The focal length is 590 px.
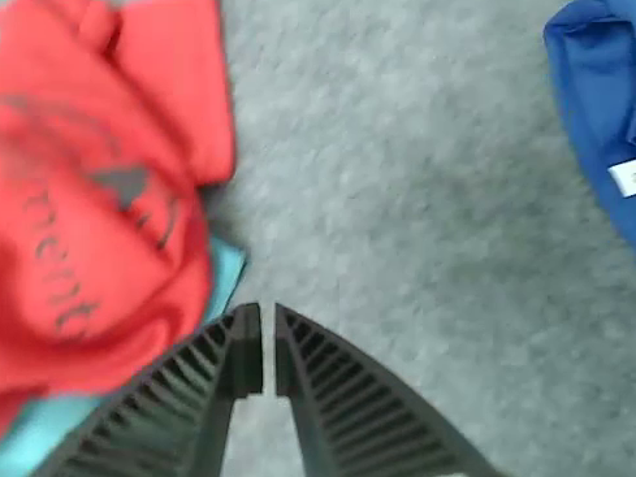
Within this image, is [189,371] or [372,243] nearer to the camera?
[189,371]

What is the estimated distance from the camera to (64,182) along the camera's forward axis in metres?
0.201

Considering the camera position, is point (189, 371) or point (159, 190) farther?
point (159, 190)

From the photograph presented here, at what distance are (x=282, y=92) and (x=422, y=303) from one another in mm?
107

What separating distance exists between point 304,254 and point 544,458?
0.374ft

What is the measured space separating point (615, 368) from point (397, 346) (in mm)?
79

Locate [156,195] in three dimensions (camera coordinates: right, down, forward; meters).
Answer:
(-0.059, -0.016, 0.213)

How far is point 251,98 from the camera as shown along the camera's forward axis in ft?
0.837

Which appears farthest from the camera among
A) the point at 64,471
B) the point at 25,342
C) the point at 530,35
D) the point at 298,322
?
the point at 530,35

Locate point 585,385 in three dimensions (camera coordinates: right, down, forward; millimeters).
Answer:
(98, 54, 227)

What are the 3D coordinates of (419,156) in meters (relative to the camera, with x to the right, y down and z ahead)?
(0.042, -0.034, 0.246)

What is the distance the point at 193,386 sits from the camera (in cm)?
10.5

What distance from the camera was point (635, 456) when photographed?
219mm

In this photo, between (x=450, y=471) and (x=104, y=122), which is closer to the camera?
(x=450, y=471)

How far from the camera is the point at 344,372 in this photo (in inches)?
4.28

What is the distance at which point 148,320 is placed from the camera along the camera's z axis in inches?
8.11

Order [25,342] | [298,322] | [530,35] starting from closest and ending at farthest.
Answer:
[298,322] → [25,342] → [530,35]

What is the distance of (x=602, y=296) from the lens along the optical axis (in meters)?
0.234

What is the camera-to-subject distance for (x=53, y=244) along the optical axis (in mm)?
190

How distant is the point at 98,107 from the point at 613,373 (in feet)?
0.729

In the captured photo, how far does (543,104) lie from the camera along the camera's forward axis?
0.244 metres

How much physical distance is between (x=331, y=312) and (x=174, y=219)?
0.073 m

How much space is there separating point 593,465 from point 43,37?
0.893 ft
